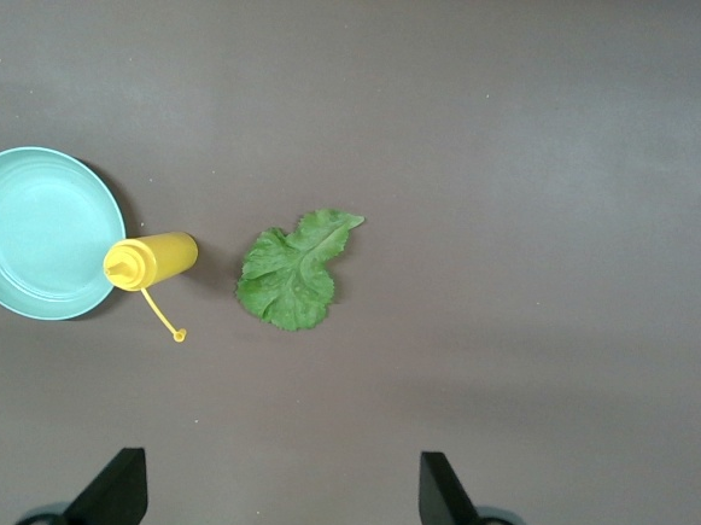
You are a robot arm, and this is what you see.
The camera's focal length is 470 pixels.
How much should the hand move in the plane at right angles to the fingers to point right at the leaf? Report lengths in cm.
left by 2.2 cm, up by 2.4 cm

Project the fingertip-to-leaf vector onto the approach axis: how long is it? Report lengths in cm.
38.9 cm

